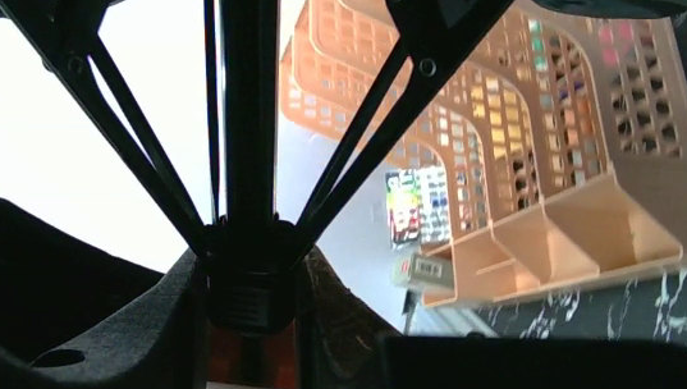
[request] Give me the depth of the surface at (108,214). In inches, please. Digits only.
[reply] 28.4
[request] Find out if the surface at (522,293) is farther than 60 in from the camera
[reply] no
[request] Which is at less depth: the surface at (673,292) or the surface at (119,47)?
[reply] surface at (673,292)
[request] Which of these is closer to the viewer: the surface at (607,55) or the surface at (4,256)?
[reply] surface at (4,256)
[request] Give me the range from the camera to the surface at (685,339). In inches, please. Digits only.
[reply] 18.3
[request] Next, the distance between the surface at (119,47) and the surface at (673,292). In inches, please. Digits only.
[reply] 25.7
